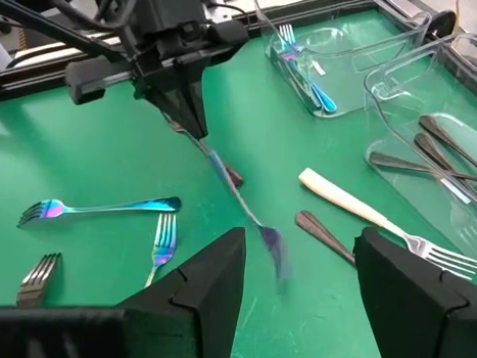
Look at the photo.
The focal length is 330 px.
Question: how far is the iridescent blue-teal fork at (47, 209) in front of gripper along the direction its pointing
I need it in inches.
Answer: 10.3 inches or so.

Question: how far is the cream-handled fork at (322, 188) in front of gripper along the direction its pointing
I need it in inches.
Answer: 10.3 inches or so.

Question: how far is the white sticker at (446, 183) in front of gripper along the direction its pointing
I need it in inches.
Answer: 10.2 inches or so.

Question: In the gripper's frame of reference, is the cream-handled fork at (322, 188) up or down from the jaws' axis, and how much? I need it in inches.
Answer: The up/down move of the end effector in its own frame that lines it up with the cream-handled fork at (322, 188) is 3.2 inches down.

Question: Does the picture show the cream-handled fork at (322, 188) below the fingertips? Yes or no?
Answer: No.

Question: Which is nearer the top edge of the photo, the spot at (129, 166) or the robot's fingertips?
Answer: The spot at (129, 166) is nearer the top of the photo than the robot's fingertips.

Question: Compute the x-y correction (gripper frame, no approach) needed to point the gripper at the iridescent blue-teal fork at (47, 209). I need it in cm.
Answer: The gripper should go 27.6 centimeters to the left and 10.8 centimeters down.

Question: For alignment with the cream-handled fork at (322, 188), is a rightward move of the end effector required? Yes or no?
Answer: Yes

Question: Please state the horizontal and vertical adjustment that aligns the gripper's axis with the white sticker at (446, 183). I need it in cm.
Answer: The alignment correction needed for the white sticker at (446, 183) in the gripper's own frame is 19.3 centimeters to the right and 7.5 centimeters down.

